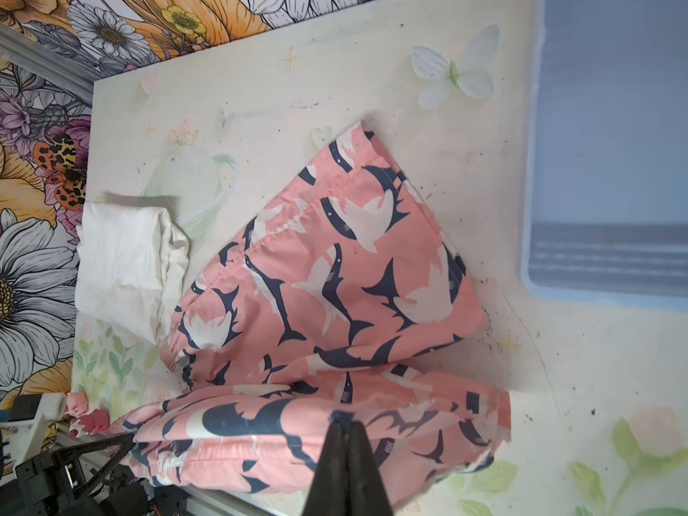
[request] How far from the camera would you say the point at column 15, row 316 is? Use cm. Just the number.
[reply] 59.8
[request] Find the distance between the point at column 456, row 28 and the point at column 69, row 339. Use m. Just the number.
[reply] 0.951
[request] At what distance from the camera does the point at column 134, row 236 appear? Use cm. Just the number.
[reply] 53.7
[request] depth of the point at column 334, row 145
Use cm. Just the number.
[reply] 41.8
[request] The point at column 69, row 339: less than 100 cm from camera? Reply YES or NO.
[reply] YES.
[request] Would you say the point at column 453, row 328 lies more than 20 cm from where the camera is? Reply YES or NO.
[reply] YES.
